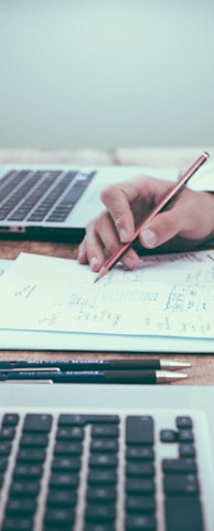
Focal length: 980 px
The estimated depth of the keyboard key at (181,483) from the camera is 47.4 centimetres.
The estimated depth of the spot at (29,278) from the camera is 66.2 centimetres.
Of the spot at (6,352) and the spot at (134,235), the one with the larger depth is the spot at (134,235).
